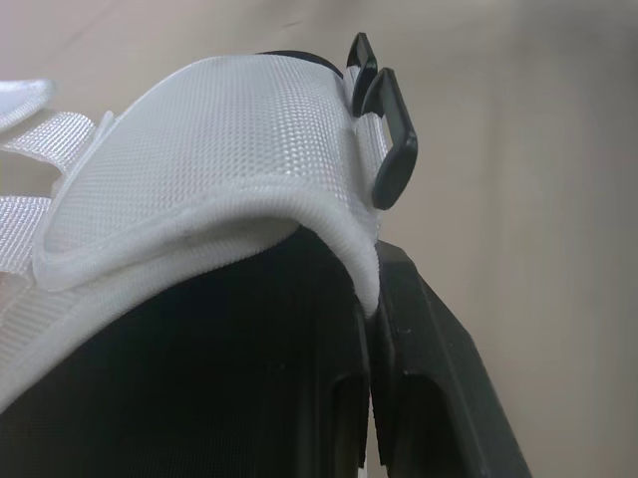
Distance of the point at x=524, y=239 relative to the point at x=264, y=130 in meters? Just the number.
0.124
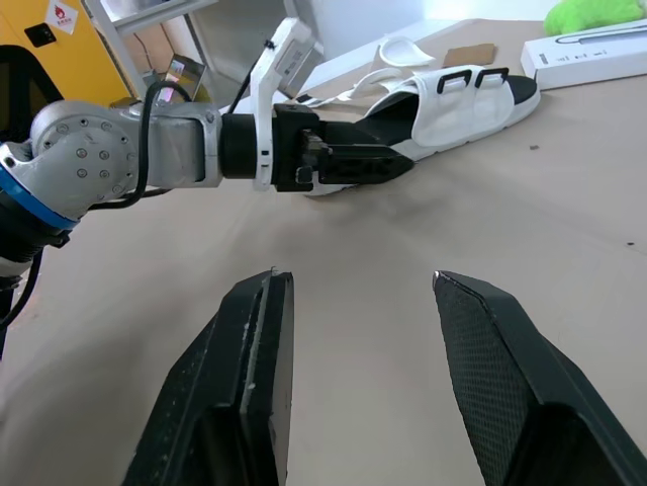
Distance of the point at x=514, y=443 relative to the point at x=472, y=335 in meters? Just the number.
0.021
